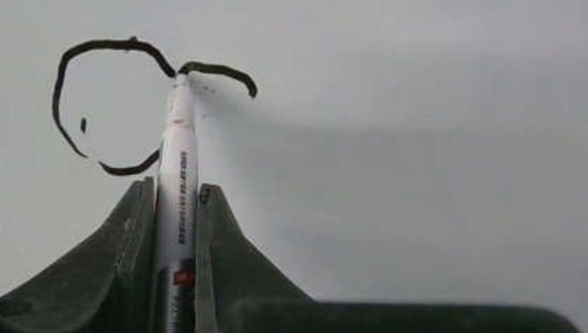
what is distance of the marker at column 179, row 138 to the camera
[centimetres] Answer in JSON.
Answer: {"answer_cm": 15.3}
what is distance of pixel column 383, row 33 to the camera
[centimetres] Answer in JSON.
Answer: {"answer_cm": 19.2}
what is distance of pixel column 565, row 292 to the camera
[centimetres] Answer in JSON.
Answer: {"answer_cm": 23.7}
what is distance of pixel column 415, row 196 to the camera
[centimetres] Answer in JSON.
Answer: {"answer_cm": 21.7}
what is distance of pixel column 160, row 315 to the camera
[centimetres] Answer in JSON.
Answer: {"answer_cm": 10.4}
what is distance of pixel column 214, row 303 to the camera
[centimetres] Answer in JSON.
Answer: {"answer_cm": 7.7}
